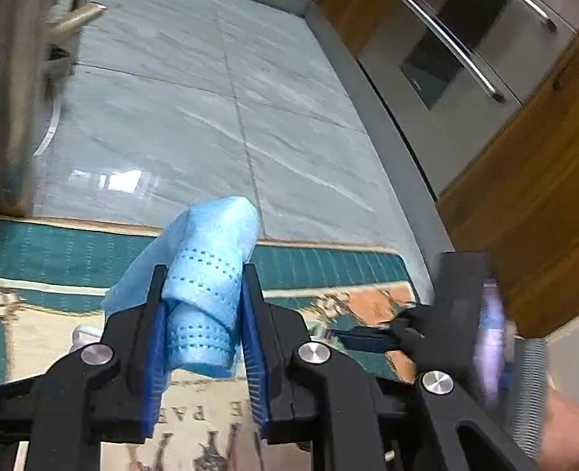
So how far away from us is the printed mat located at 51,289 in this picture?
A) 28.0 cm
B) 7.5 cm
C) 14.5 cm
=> A
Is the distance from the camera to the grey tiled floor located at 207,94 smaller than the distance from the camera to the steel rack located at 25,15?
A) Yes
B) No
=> B
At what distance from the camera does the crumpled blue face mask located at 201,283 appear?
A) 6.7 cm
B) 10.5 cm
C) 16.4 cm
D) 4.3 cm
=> B
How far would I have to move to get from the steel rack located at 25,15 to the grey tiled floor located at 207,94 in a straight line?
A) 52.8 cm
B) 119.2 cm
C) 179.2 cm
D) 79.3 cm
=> D
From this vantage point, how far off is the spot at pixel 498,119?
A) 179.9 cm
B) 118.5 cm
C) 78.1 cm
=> C
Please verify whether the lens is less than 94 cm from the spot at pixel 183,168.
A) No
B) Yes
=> B
